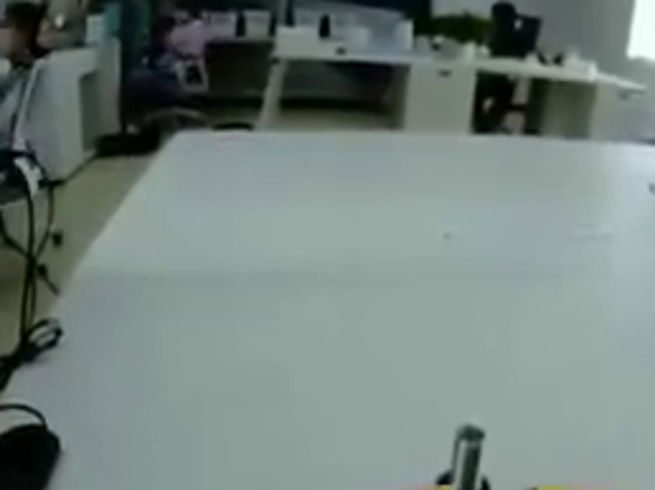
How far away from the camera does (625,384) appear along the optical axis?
42.1 centimetres

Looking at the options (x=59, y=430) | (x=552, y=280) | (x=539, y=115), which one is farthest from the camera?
(x=539, y=115)

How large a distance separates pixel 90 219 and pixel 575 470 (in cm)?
291.1

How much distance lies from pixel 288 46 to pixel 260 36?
2627 mm

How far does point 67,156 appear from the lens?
3328 millimetres

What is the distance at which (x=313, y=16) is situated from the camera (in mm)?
5321

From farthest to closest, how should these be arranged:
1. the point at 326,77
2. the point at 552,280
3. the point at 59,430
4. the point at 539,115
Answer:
the point at 326,77 > the point at 539,115 > the point at 552,280 > the point at 59,430

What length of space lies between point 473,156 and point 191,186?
58.1 cm

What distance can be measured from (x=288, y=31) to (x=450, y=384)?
2893 millimetres

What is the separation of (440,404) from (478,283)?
223mm

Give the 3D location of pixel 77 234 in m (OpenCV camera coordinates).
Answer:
(-1.343, -0.054, 2.626)

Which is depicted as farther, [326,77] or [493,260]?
[326,77]

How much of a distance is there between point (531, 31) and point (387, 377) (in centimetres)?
393.5

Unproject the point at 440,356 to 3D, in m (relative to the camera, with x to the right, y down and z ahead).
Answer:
(0.102, 0.103, 0.481)

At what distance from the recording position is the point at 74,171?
350.2 centimetres

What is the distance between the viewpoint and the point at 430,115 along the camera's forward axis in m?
3.209

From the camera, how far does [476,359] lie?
47.5 cm

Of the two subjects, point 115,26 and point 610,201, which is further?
point 115,26

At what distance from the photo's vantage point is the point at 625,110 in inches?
138.61

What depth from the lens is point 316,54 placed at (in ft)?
9.726

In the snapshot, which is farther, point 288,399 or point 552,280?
point 552,280

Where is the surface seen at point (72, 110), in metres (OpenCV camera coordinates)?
(-1.826, -0.891, 3.355)

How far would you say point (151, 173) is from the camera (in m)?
0.975
